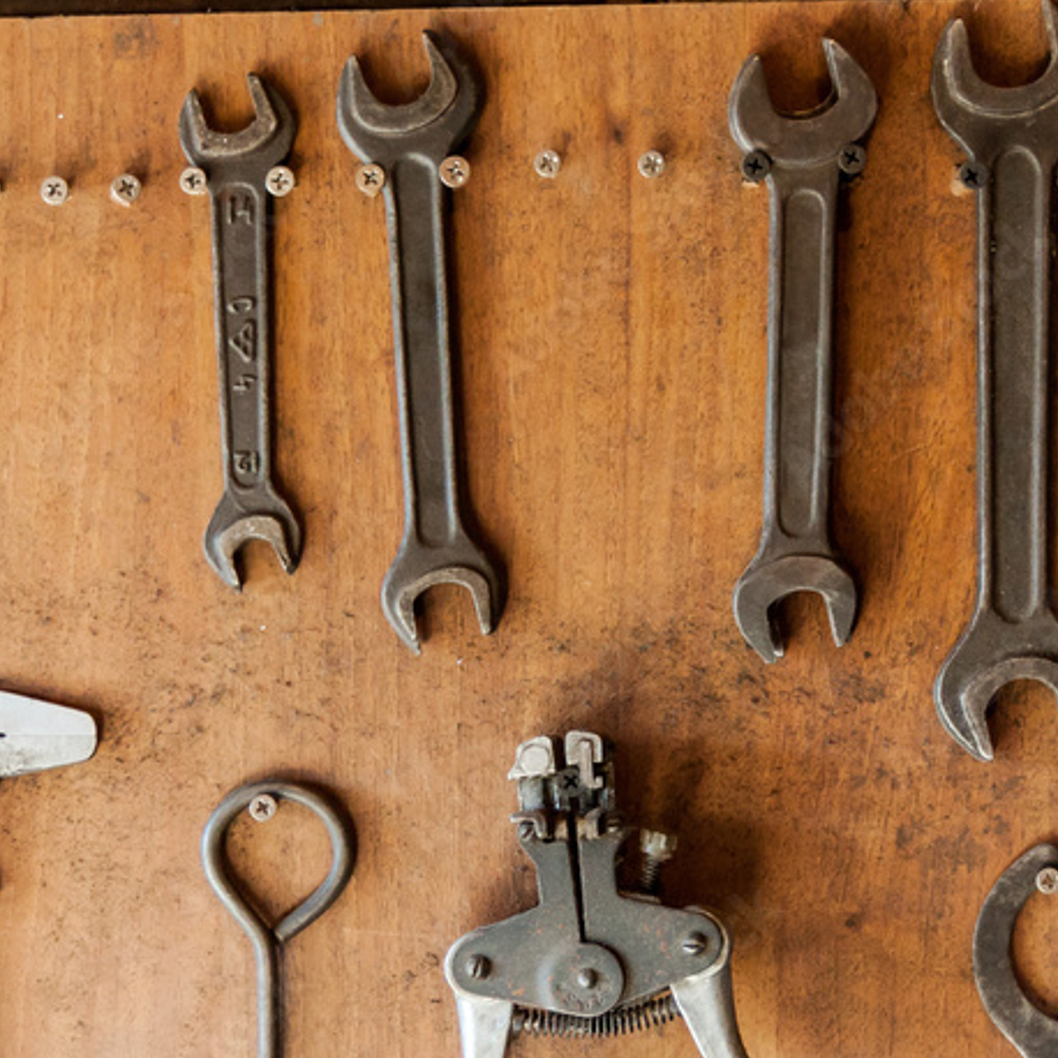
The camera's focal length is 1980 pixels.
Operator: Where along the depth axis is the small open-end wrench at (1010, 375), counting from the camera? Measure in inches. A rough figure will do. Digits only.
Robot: 24
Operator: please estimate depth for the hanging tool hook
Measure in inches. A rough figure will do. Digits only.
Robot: 25
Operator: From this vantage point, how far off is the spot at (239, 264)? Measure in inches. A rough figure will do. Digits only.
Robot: 25
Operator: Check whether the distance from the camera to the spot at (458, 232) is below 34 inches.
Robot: Yes.
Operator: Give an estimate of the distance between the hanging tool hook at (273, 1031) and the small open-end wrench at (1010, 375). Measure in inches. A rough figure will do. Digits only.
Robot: 12
